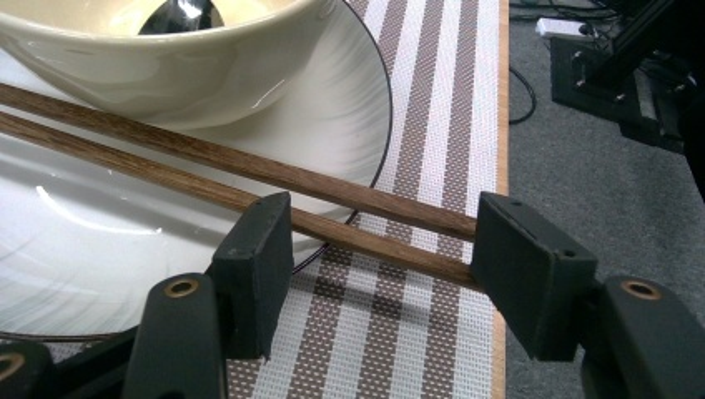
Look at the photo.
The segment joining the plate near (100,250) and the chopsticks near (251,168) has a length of 6.6 cm.
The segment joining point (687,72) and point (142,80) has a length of 186.4 cm.
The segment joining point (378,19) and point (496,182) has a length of 11.9 cm.
